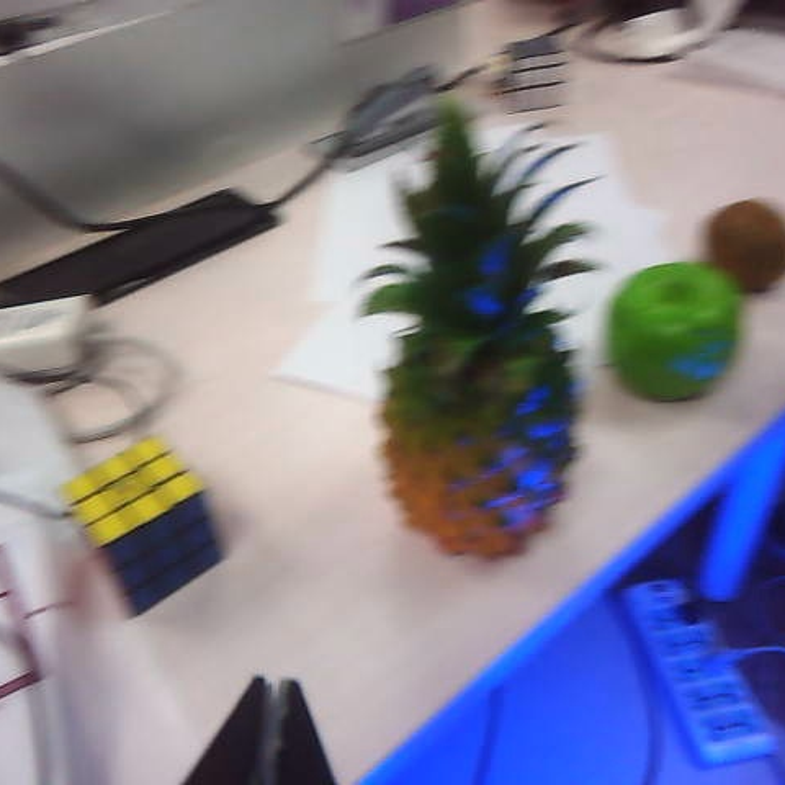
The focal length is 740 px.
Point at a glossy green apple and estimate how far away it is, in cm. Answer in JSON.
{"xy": [672, 311], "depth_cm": 42.9}
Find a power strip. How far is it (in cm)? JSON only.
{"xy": [720, 715], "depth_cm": 96.3}
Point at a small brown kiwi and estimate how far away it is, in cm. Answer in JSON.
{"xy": [749, 237], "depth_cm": 51.1}
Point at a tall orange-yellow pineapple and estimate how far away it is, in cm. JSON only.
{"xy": [481, 404], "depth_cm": 32.3}
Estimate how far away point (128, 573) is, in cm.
37.4
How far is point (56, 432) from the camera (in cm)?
48.3
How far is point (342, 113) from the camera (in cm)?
87.6
